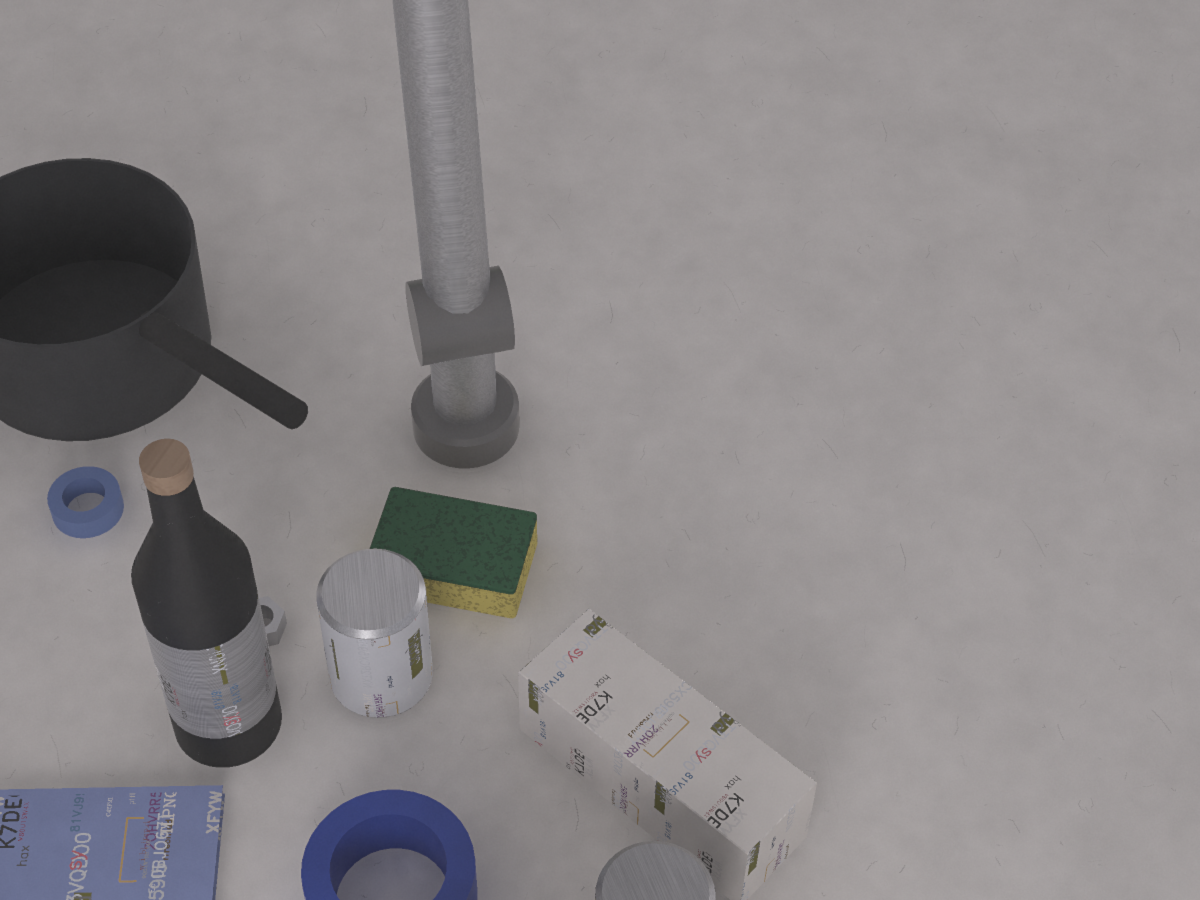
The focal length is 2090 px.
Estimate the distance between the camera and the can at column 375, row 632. It's 4.6 ft away.
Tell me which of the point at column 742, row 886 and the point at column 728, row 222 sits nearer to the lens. Pretty sure it's the point at column 742, row 886.
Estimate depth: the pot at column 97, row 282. 5.7 ft, roughly.
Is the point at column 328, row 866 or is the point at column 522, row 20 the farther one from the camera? The point at column 522, row 20, it's more distant.
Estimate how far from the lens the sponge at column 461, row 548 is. Depth: 5.0 ft.
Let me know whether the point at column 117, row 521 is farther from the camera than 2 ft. yep
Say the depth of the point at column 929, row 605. That's 5.1 ft.
